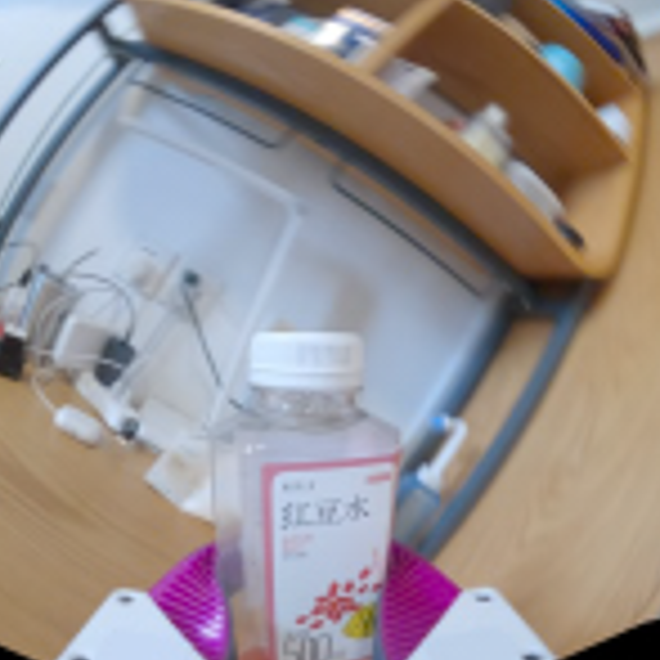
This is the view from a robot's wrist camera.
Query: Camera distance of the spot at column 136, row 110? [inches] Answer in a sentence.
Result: The spot at column 136, row 110 has a depth from the camera of 22.0 inches.
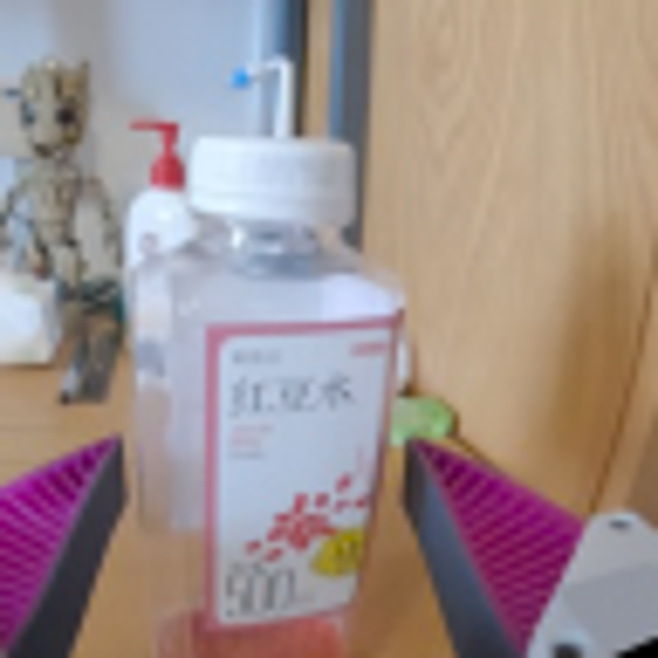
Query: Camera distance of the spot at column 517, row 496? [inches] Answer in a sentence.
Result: The spot at column 517, row 496 has a depth from the camera of 5.0 inches.
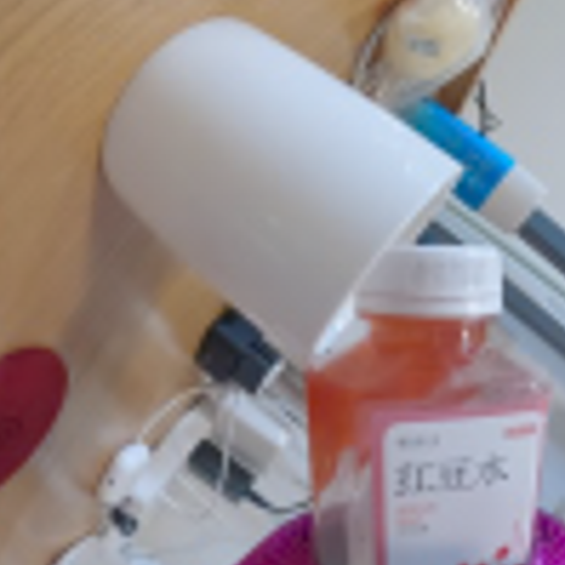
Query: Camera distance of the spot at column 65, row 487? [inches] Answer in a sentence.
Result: The spot at column 65, row 487 has a depth from the camera of 11.5 inches.
